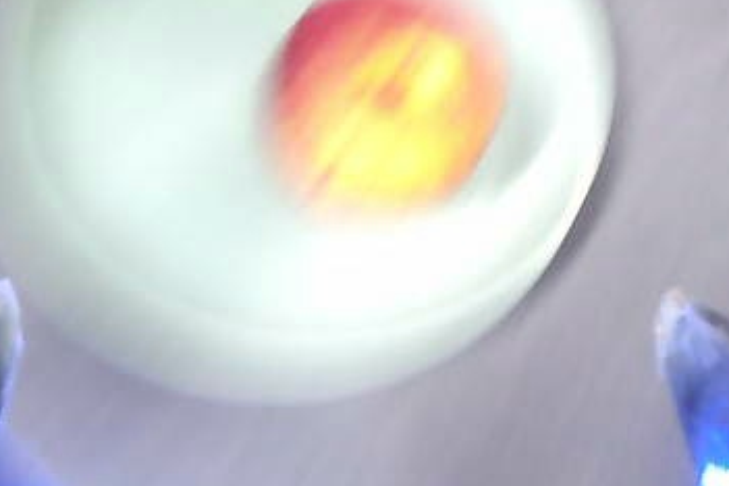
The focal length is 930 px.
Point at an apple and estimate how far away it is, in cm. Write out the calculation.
Position in the image: (393, 90)
Edge pixels: (280, 55), (484, 148)
Size in pixels = √((484 - 280)² + (148 - 55)²) = 224 px
Real size ≈ 6.4 cm
Distance = focal length × real size / size in pixels = 930 × 6.4 / 224 = 26.6 cm
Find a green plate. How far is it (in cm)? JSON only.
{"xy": [113, 246], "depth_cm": 31.5}
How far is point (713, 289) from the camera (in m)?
0.31
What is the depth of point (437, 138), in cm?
25.8
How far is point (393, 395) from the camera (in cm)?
29.7
